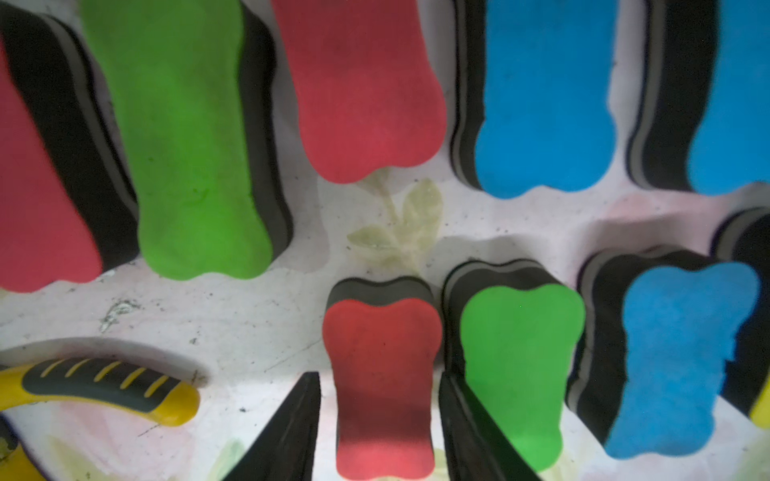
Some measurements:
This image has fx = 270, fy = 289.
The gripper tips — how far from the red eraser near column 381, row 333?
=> approx 2.4 cm
